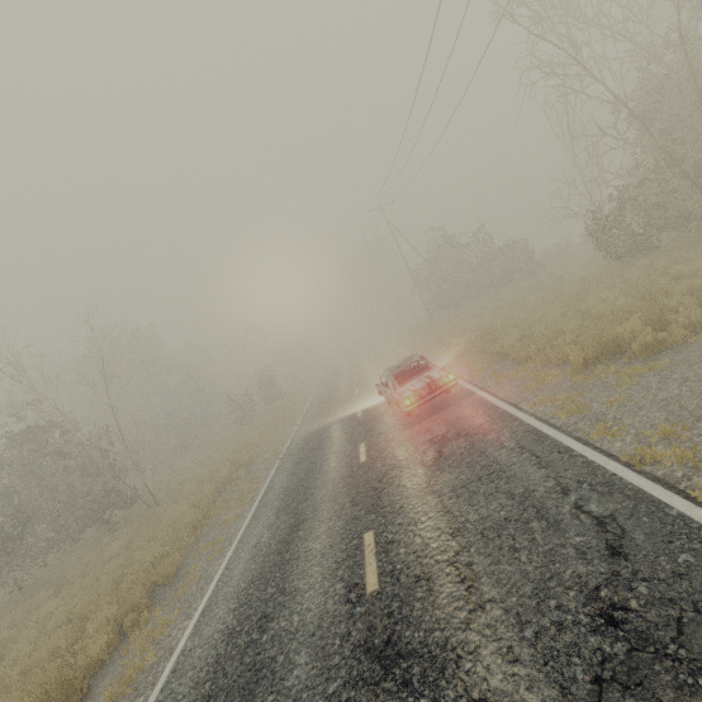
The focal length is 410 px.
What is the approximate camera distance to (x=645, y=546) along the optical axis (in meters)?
4.05

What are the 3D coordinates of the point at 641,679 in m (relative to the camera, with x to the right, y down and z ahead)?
(2.13, 2.40, 3.03)

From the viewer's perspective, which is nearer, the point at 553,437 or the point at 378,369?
the point at 553,437

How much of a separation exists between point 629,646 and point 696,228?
54.0 feet

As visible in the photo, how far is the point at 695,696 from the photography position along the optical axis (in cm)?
279

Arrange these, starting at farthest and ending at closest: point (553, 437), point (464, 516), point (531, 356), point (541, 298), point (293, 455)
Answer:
1. point (541, 298)
2. point (293, 455)
3. point (531, 356)
4. point (553, 437)
5. point (464, 516)

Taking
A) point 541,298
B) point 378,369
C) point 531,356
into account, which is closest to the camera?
point 531,356

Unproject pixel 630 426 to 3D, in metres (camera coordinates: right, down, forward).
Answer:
(4.46, 1.20, 6.38)

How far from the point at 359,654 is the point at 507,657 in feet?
5.64

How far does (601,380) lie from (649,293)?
500cm

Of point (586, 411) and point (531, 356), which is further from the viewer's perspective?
point (531, 356)

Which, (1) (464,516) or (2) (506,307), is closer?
(1) (464,516)

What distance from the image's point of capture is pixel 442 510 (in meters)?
6.48

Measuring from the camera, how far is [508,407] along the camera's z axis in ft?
30.2

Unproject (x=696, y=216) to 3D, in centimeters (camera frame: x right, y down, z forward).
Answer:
(1296, -506, 1451)

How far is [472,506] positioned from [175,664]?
5.22 m

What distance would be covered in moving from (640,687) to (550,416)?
5.49m

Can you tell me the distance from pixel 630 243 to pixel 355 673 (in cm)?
1827

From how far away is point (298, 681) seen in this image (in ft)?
15.7

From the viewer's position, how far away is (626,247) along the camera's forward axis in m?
16.0

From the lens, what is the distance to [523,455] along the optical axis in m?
6.84

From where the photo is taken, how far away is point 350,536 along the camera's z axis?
7232 millimetres
